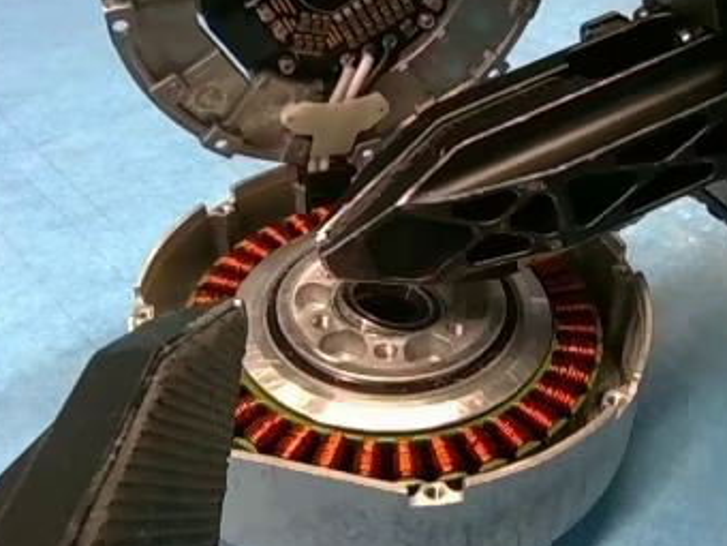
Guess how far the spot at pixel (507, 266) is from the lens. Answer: 134 mm
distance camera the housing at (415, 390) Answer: 137 mm
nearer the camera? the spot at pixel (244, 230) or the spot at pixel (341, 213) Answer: the spot at pixel (341, 213)
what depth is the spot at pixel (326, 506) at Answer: 122 mm
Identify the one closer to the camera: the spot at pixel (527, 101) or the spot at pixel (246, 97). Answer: the spot at pixel (527, 101)
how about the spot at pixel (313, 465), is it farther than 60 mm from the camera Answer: yes
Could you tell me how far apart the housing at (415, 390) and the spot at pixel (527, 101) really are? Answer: 50 mm
